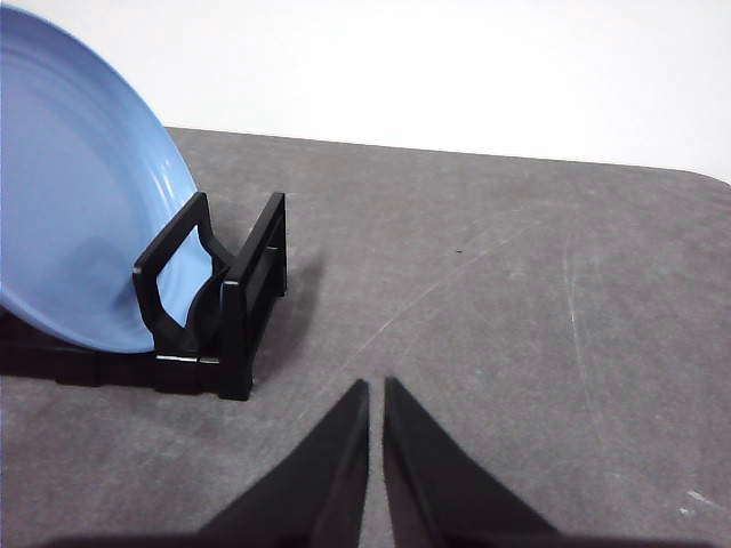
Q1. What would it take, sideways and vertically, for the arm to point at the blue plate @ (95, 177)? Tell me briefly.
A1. Slide 17.8 cm left and 0.9 cm up.

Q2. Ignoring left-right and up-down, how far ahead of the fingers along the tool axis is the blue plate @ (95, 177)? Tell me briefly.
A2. 22.5 cm along the approach axis.

